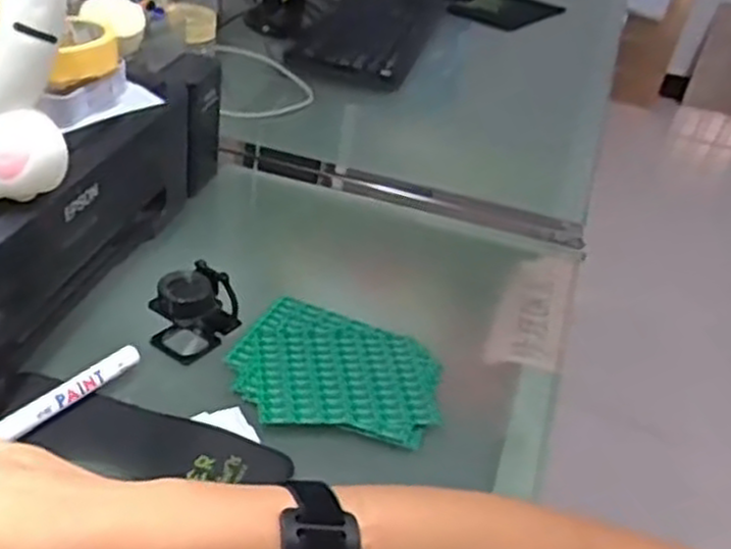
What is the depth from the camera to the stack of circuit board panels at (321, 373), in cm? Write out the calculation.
Edge pixels: (228, 352), (438, 388)
Real span across the view ≈ 15.9 cm
Apparent span = √((438 − 228)² + (388 − 352)²) = 213 px
Focal length ≈ 800 px
Distance from the camera = focal length × real span / apparent span = 800 × 15.9 / 213 = 59.7 cm
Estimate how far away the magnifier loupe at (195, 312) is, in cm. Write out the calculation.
Edge pixels: (195, 262), (194, 361)
Real span across the view ≈ 7.4 cm
Apparent span = √((195 − 194)² + (361 − 262)²) = 99 px
Distance from the camera = focal length × real span / apparent span = 800 × 7.4 / 99 = 59.8 cm
